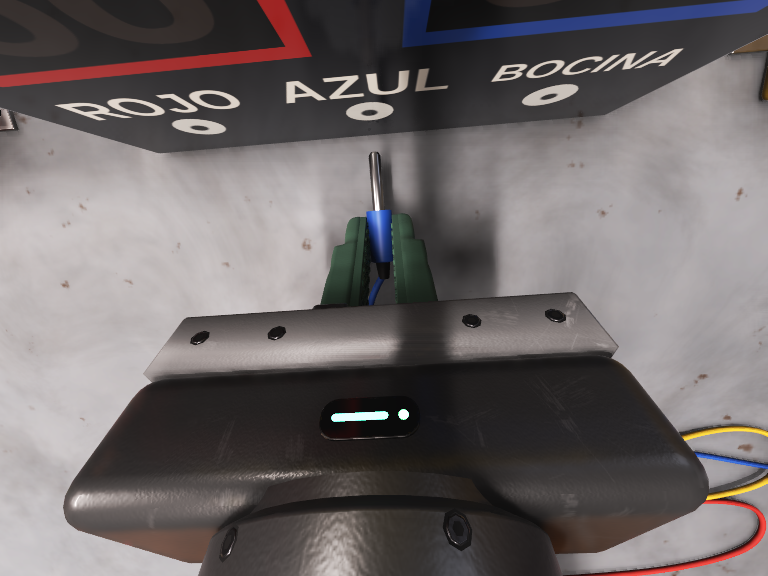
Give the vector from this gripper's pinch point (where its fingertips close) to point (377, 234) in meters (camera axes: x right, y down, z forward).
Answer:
(-0.002, 0.003, -0.009)

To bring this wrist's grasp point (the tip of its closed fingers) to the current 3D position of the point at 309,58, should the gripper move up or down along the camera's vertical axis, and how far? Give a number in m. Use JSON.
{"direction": "up", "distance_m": 0.045}

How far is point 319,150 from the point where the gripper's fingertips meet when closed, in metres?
0.080

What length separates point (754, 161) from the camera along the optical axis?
186 mm

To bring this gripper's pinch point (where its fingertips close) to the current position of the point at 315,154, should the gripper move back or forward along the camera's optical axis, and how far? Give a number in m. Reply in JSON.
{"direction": "forward", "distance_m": 0.032}

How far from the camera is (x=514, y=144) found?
0.188m

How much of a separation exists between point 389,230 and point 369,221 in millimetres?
12

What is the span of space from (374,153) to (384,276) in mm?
65

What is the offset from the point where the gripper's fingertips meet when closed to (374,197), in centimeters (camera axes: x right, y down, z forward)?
(-0.3, -1.6, -0.9)

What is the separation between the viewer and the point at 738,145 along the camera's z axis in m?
0.184

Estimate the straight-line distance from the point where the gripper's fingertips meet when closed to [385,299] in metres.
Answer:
0.068

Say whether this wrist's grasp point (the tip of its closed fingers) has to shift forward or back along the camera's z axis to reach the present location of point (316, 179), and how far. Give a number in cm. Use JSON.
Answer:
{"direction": "forward", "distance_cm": 3.6}

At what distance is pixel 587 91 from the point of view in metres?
0.140

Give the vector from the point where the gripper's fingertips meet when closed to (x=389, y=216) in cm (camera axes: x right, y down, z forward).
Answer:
(0.5, -0.6, -0.8)

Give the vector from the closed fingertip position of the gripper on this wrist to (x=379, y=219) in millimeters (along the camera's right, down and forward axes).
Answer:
(-1, -4, -11)

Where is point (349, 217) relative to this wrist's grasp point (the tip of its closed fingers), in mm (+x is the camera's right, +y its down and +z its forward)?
(-23, -18, 41)

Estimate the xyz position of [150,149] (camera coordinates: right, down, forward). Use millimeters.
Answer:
(-149, -88, 181)

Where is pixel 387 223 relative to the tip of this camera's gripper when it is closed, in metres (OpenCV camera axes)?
(0.004, -0.003, -0.009)

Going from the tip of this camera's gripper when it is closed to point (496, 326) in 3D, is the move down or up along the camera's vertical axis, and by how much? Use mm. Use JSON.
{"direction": "down", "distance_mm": 42}
